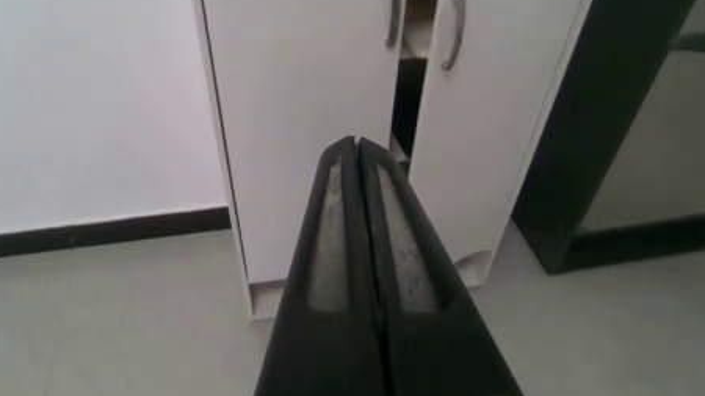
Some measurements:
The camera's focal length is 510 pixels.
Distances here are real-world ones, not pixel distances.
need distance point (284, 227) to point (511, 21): 20.4 inches
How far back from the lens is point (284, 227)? 37.9 inches
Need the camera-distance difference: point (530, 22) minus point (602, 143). -11.3 inches
